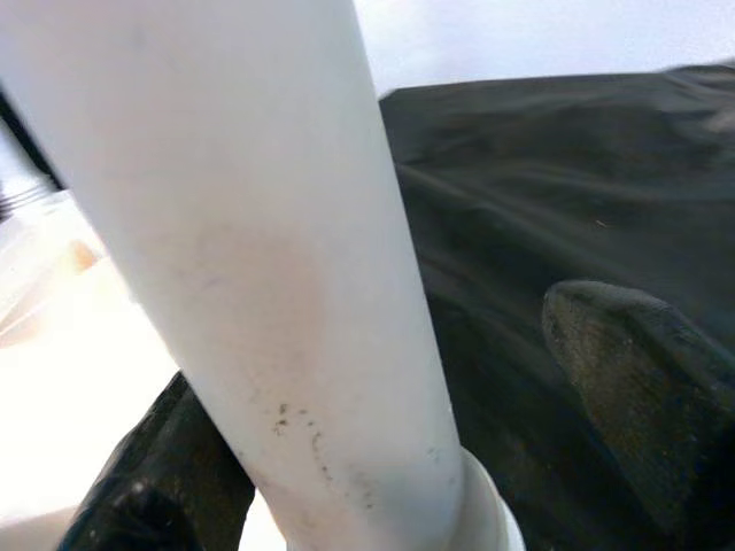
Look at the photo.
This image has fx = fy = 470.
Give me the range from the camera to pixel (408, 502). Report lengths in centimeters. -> 7.1
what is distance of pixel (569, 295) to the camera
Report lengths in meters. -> 0.089
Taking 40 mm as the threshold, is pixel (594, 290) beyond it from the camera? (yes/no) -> yes
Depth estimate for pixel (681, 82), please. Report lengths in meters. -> 0.426
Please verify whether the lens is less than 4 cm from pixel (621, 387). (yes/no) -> no
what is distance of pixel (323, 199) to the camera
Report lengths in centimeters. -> 5.5
